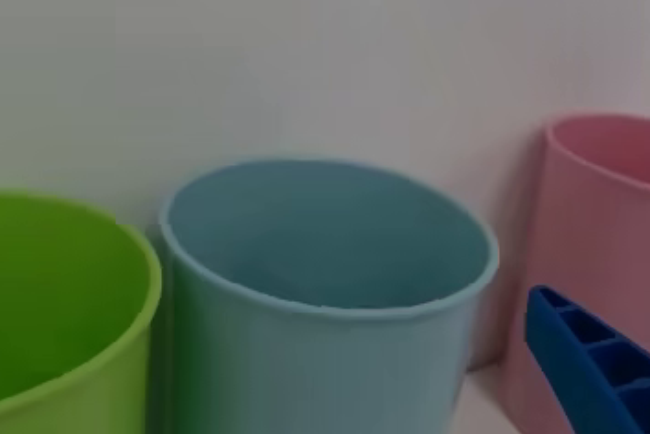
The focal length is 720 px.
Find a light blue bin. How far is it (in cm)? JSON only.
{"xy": [316, 357], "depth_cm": 29.6}
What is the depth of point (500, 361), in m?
0.614
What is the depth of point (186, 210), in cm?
39.3
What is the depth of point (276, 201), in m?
0.434
